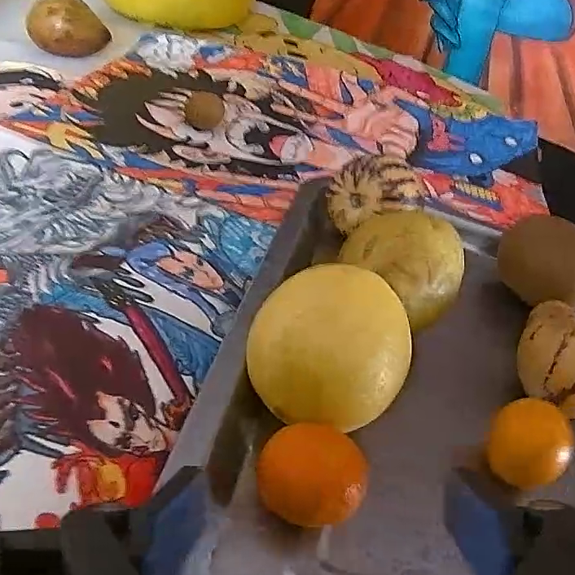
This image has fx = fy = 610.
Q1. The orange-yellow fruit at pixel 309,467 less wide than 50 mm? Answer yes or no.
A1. yes

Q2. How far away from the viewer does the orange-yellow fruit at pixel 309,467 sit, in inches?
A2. approx. 6.8 in

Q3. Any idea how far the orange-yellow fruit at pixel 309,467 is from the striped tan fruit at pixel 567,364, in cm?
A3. approx. 12.7 cm

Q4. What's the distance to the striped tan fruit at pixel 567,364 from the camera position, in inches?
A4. approx. 9.4 in

